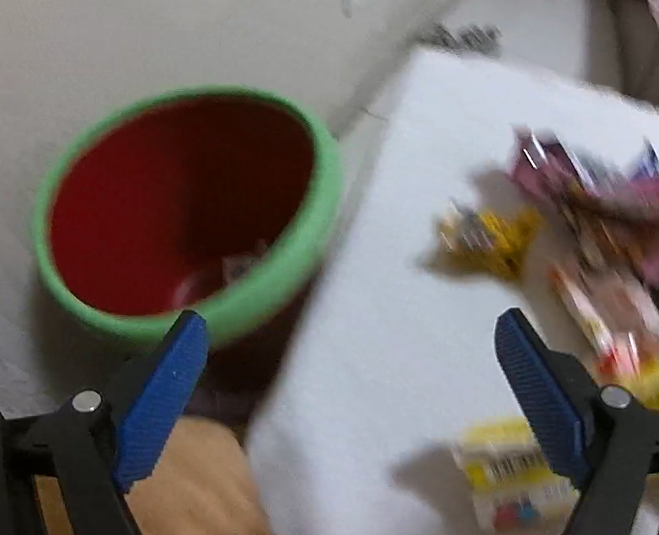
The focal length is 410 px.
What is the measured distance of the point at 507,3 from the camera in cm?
142.5

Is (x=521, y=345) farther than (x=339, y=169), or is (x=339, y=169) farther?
(x=339, y=169)

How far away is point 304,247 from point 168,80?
36.5 cm

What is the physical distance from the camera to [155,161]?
0.378 metres

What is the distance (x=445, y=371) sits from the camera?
0.231 m

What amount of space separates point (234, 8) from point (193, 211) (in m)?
0.298

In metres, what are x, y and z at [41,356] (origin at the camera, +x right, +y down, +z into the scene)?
(-0.389, 0.137, 0.452)

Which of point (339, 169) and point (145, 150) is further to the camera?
point (145, 150)

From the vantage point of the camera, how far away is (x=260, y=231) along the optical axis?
0.463 m

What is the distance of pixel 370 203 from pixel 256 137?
0.459 ft

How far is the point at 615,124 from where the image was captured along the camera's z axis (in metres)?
0.336

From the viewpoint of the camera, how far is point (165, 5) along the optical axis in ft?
1.267

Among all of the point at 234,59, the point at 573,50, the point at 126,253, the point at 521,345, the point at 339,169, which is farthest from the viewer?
the point at 573,50

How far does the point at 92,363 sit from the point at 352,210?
19.79 inches

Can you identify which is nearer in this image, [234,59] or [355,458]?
[355,458]

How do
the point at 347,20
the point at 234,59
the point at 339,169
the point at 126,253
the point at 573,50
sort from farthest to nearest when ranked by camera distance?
the point at 573,50
the point at 347,20
the point at 234,59
the point at 126,253
the point at 339,169

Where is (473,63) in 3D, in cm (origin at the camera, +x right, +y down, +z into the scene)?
(15.7, -21.9, 38.7)

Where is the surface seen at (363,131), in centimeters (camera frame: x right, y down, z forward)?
(8.6, -34.1, 99.3)

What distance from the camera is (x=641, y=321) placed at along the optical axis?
7.69 inches

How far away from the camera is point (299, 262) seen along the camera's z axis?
0.241 m

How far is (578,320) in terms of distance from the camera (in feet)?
0.712

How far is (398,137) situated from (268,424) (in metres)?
0.246

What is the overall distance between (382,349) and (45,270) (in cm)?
23.1
